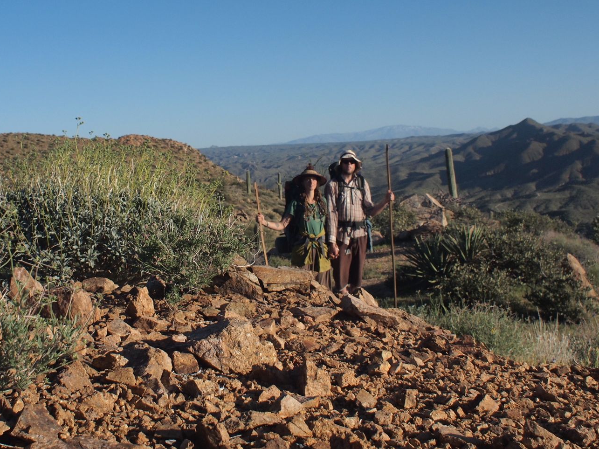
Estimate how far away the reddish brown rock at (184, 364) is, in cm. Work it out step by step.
Edges: (172, 362), (198, 362)
True size ≈ 14.9 cm
Size in the image = 198 - 172 = 26 px
Focal length ≈ 610 px
Depth = focal length · true size / size in the image = 610 · 14.9 / 26 = 349.6 cm
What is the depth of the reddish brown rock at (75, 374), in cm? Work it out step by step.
Edges: (59, 381), (87, 372)
True size ≈ 15.5 cm
Size in the image = √((87 - 59)² + (381 - 372)²) = 29 px
Depth = focal length · true size / size in the image = 610 · 15.5 / 29 = 326.0 cm
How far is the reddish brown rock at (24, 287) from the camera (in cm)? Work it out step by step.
Edges: (22, 267), (22, 303)
True size ≈ 21.8 cm
Size in the image = 303 - 267 = 36 px
Depth = focal length · true size / size in the image = 610 · 21.8 / 36 = 369.4 cm
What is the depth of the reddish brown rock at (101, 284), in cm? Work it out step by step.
Edges: (81, 283), (117, 285)
True size ≈ 28.6 cm
Size in the image = √((117 - 81)² + (285 - 283)²) = 36 px
Depth = focal length · true size / size in the image = 610 · 28.6 / 36 = 484.6 cm
